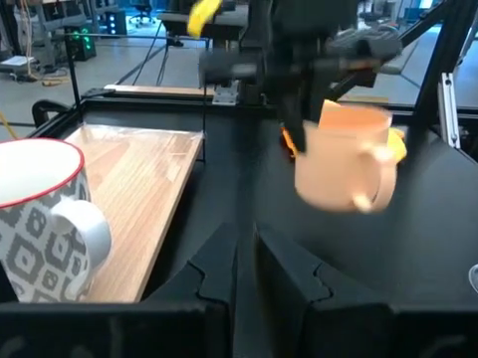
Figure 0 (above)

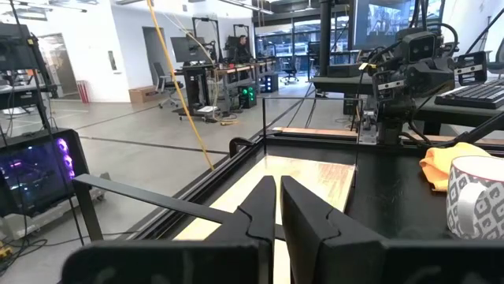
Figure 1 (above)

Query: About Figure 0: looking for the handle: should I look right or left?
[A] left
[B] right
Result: A
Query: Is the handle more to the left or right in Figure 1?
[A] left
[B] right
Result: B
